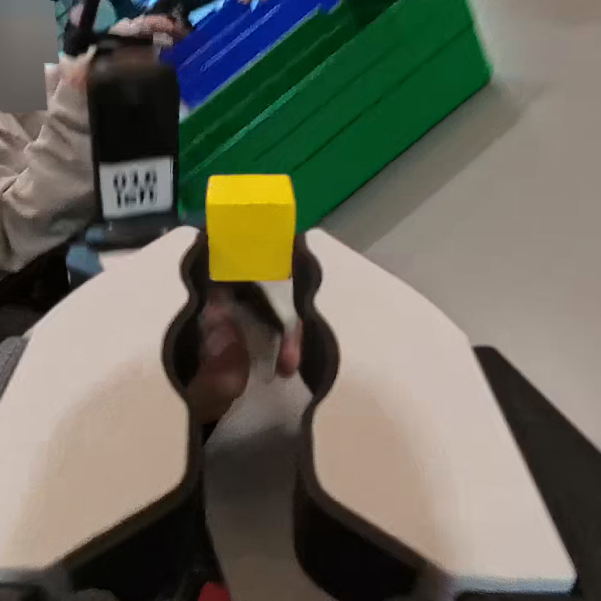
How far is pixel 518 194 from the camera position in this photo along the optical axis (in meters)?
0.391

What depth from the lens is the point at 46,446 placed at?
76mm

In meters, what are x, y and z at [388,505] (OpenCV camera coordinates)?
(0.010, 0.023, 0.074)

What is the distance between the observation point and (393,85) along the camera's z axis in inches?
19.39

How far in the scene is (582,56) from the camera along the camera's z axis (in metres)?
0.472

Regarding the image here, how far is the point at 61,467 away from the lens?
74 millimetres

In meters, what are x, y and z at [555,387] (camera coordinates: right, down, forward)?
(0.106, 0.036, 0.274)

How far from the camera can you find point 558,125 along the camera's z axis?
0.421 meters

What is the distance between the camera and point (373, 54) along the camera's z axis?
47.3cm

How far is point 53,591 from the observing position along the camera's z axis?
2.48 inches

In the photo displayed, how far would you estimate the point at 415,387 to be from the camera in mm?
90
